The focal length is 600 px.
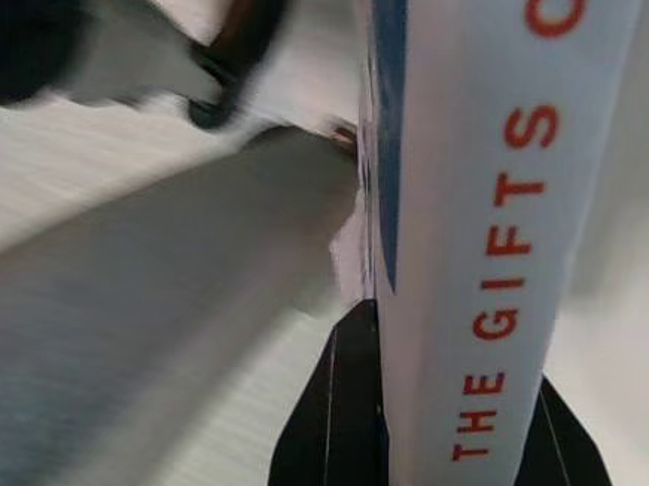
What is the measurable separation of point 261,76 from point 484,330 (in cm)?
65.4

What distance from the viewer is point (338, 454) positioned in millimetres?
67

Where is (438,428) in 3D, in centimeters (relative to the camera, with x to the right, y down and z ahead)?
(1.1, 1.8, 5.7)

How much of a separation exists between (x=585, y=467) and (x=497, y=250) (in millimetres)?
32

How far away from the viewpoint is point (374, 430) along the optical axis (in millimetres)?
69

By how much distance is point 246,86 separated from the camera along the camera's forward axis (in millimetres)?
683

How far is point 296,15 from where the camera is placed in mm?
641

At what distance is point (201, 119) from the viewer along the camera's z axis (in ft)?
2.256

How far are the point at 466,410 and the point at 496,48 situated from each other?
3.3 centimetres

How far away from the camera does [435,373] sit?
56 mm

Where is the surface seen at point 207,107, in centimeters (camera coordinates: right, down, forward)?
(-12.8, -15.0, 67.4)

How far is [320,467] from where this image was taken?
0.217 feet

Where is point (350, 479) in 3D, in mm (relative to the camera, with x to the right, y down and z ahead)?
(3, 25, 65)

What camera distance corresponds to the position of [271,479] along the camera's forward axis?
6.6cm

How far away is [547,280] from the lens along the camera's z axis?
0.177 ft
